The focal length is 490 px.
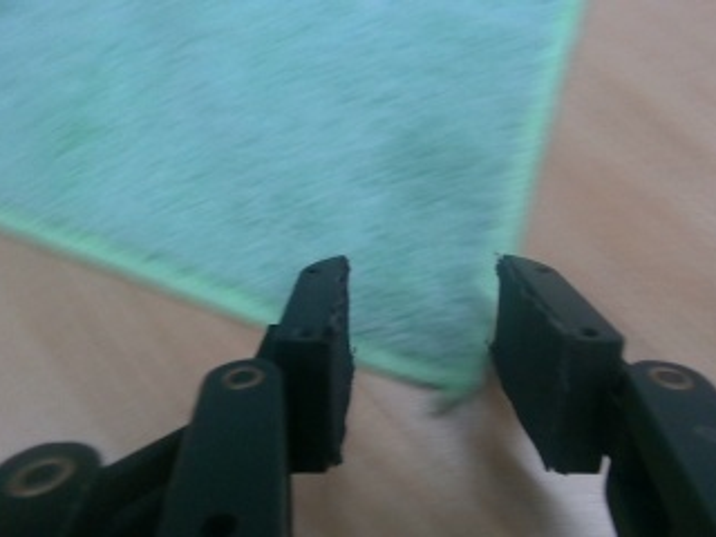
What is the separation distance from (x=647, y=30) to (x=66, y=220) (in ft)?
0.609

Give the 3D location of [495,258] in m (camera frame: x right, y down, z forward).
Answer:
(0.035, -0.003, 0.123)

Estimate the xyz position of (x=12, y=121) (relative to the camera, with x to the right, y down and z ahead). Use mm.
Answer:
(-107, -46, 155)

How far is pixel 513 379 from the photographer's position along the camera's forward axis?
86mm

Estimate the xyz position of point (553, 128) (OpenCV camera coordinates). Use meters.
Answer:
(0.057, -0.041, 0.138)

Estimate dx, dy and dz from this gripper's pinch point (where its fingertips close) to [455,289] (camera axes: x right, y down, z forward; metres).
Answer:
(0.010, -0.001, 0.008)

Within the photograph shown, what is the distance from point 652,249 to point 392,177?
70 millimetres

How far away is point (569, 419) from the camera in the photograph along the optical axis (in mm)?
70

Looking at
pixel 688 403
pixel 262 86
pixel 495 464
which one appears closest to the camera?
pixel 688 403

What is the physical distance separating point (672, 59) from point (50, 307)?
0.630 ft

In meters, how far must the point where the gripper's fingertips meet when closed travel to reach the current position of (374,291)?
0.014

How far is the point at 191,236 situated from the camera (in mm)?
133

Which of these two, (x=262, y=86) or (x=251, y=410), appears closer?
(x=251, y=410)

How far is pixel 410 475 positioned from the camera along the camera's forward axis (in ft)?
0.340

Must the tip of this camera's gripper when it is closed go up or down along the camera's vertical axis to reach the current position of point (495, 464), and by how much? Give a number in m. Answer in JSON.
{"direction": "down", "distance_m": 0.036}

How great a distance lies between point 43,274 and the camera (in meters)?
0.132

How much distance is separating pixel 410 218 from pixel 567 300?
0.059 m

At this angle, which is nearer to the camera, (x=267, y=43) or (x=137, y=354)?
(x=137, y=354)

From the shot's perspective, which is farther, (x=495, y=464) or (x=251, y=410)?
(x=495, y=464)

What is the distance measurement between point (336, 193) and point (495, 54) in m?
0.070

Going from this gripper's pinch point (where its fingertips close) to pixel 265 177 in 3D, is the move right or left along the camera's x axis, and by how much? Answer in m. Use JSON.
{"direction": "left", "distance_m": 0.040}

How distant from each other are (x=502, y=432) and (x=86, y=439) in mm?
94

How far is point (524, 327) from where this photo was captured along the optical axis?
8.1 centimetres

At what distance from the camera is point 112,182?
142 mm

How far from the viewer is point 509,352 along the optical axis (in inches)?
3.45

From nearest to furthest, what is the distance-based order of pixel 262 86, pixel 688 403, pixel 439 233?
pixel 688 403
pixel 439 233
pixel 262 86

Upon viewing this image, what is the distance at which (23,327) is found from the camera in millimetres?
126
